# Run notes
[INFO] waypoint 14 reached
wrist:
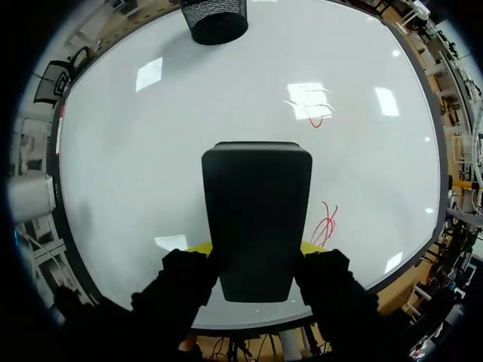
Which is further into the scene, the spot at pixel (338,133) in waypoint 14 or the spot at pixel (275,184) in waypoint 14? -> The spot at pixel (338,133) in waypoint 14.
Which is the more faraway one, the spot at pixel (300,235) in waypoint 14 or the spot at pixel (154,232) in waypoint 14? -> The spot at pixel (154,232) in waypoint 14.
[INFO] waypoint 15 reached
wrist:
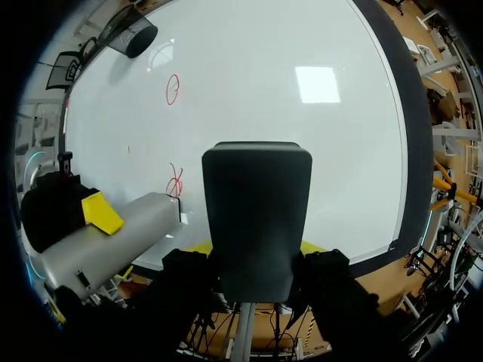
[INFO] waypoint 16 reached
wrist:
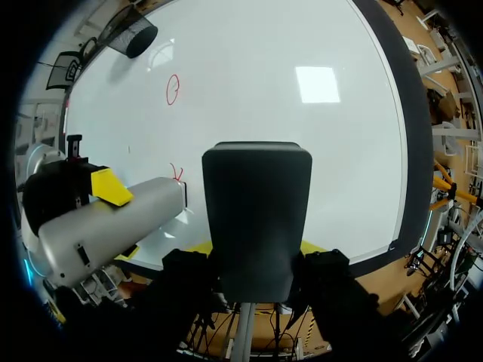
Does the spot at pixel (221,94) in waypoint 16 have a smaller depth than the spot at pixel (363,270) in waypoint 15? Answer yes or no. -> Yes.
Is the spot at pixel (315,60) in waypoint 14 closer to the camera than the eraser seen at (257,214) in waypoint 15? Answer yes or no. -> No.
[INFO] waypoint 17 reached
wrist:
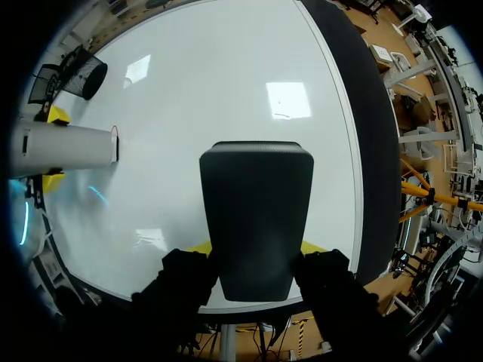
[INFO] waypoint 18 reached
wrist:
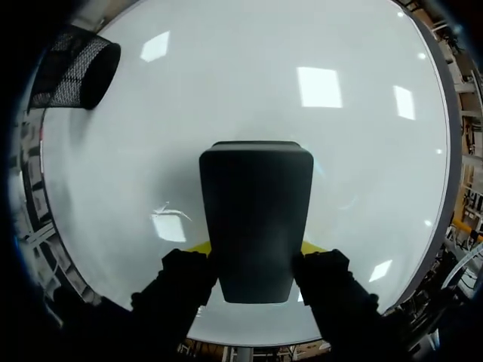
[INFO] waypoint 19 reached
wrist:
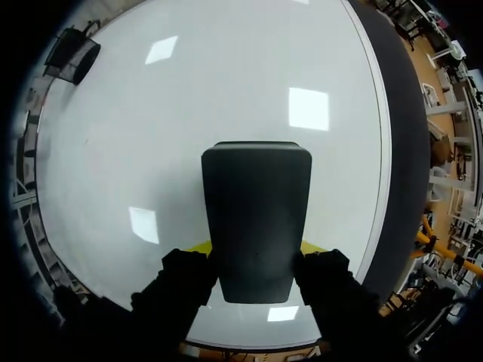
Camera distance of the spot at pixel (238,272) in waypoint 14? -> 8.8 centimeters.
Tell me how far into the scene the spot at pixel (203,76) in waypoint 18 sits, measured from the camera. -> 8.5 centimeters.
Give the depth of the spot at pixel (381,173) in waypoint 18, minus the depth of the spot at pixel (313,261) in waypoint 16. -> 2.1 centimeters.
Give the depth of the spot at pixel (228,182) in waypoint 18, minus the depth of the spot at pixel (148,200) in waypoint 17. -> -10.7 centimeters.
